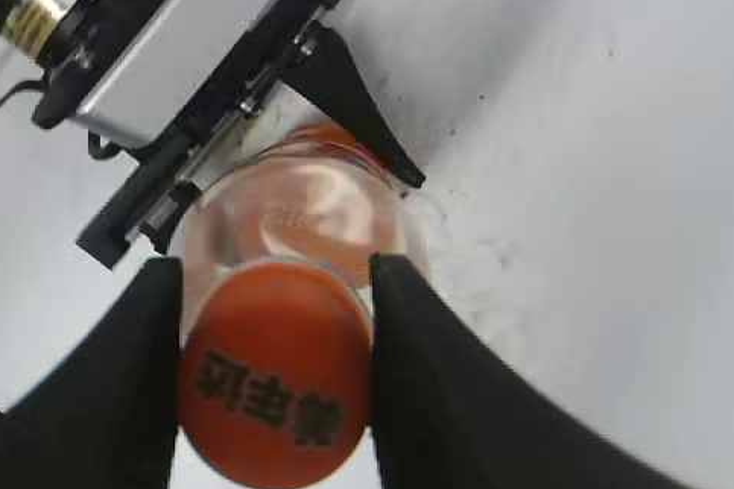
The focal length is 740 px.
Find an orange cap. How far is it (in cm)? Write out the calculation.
Location: (274, 372)
Opposite edges: (180, 375), (370, 375)
Apparent span = 370 - 180 = 190 px
Actual span ≈ 2.7 cm
Distance = focal length × actual span / apparent span = 740 × 2.7 / 190 = 10.5 cm
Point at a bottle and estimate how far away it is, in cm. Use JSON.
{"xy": [263, 433], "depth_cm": 10.1}
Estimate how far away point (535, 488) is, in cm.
6.3
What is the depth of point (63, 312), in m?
0.37
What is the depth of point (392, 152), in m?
0.30
